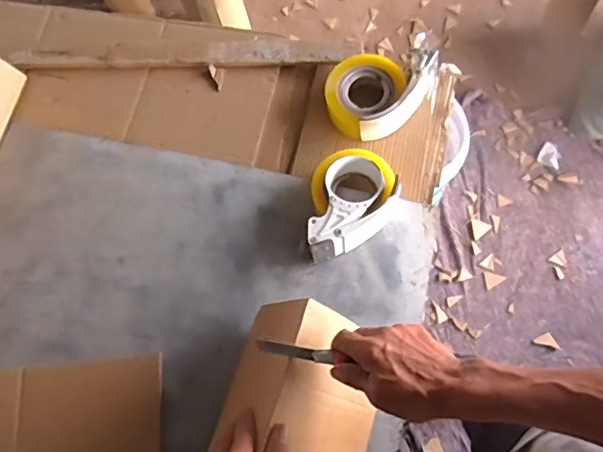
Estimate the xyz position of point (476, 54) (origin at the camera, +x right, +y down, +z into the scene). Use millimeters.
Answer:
(607, -595, 1780)

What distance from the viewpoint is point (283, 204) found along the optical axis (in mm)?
762

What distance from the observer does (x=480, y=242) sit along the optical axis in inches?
57.78

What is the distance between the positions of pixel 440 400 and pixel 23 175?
702 millimetres

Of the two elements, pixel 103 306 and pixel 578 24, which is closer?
pixel 103 306

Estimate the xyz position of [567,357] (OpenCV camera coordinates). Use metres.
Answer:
(0.704, 0.349, 1.329)

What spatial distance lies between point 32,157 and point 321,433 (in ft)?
1.988

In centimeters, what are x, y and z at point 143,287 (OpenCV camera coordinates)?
(-22.6, 8.9, 76.7)

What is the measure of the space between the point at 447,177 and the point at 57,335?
954mm

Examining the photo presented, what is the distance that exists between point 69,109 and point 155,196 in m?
0.225

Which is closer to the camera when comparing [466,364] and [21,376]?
[466,364]

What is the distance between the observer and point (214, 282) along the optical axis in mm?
750

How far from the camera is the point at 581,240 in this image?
4.719 ft

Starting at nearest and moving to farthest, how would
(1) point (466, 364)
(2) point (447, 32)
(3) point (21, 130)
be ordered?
(1) point (466, 364) < (3) point (21, 130) < (2) point (447, 32)

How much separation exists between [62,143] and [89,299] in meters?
0.249

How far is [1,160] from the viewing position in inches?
33.22

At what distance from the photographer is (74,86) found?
2.896ft

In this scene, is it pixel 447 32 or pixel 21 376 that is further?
pixel 447 32

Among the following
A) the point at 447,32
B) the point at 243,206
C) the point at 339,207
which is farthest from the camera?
the point at 447,32

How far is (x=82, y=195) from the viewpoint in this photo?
0.808 m

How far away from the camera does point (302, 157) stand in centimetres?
80.9

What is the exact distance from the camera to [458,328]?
1.390 m

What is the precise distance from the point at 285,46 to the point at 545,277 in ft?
3.315
